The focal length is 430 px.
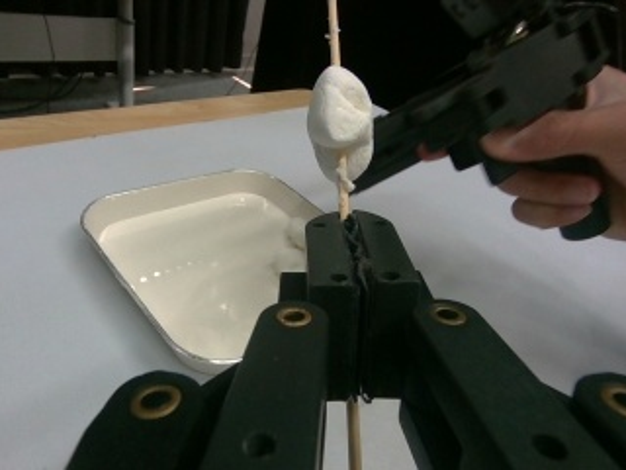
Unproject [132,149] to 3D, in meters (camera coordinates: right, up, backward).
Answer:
(-0.156, 0.073, -0.362)

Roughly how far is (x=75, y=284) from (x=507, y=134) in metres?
0.235

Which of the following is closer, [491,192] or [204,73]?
[491,192]

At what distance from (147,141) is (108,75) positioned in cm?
193.1

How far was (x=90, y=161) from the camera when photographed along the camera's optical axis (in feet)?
1.091

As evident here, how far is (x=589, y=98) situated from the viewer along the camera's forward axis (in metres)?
0.198

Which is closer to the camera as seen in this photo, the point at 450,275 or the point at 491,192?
the point at 450,275

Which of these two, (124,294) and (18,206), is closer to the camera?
(124,294)

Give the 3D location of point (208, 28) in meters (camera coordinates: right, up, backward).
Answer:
(-0.559, 1.099, -2.244)

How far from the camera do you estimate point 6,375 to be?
0.600 feet

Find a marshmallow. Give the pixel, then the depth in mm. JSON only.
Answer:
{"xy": [341, 124], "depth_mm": 95}

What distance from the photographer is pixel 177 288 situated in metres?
0.245

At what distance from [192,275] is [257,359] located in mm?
206

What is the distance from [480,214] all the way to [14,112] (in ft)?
5.838

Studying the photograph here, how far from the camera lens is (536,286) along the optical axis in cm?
34.4

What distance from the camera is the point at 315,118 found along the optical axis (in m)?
0.097

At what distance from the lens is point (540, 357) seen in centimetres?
27.7

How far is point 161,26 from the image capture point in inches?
81.50

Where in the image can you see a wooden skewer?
[341,200]
